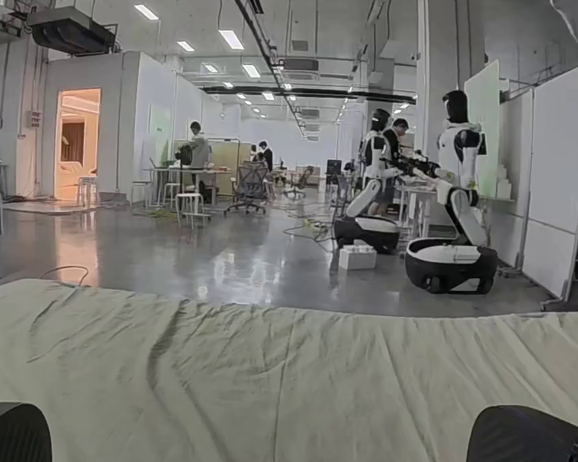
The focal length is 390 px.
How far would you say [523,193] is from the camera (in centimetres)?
329.0

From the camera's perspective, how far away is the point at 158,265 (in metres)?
3.346

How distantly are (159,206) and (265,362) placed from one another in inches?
238.13

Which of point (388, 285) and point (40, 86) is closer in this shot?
point (388, 285)

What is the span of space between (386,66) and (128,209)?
557.3 cm

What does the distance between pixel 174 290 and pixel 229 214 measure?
3.724 meters

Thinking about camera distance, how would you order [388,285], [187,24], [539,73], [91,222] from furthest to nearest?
1. [187,24]
2. [539,73]
3. [91,222]
4. [388,285]

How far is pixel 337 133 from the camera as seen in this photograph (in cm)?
719.0

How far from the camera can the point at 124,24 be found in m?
6.562

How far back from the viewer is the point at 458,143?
105.23 inches

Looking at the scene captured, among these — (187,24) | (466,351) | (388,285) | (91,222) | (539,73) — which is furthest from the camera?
(187,24)

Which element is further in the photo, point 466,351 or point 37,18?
point 37,18

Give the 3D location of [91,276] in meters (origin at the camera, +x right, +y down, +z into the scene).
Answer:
(-1.583, 0.376, 2.834)

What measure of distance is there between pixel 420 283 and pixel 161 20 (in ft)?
24.235

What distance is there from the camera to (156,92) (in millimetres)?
7009

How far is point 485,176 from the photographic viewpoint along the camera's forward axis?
3574mm

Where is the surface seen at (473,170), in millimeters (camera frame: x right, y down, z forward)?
(1376, -439, 2658)

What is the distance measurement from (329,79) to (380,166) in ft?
14.843

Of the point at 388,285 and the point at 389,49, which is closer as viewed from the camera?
the point at 388,285

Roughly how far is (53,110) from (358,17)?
21.268 feet

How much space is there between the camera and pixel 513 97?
349.3cm

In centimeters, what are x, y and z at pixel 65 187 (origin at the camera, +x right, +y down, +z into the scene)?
(-429.8, -82.7, 661.6)

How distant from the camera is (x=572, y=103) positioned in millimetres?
2313
